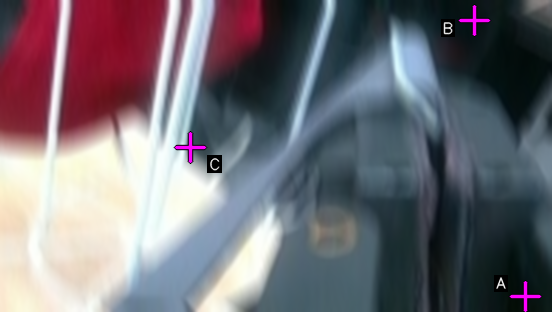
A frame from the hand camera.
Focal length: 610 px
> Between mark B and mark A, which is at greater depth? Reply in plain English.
Mark B is deeper.
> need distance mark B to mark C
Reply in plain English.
It's about 876 mm.
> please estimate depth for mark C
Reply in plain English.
Close to 1703 mm.
